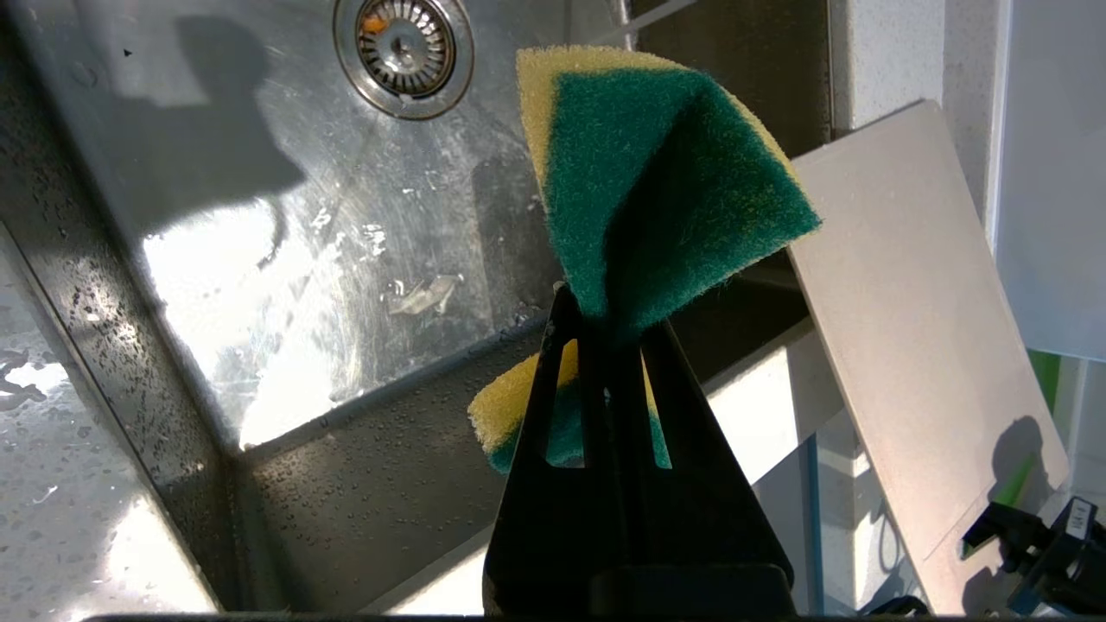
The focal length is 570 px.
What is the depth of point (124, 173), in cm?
35.9
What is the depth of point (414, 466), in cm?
38.8
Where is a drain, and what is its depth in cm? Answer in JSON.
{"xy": [404, 37], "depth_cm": 45.2}
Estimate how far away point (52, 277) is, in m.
0.21
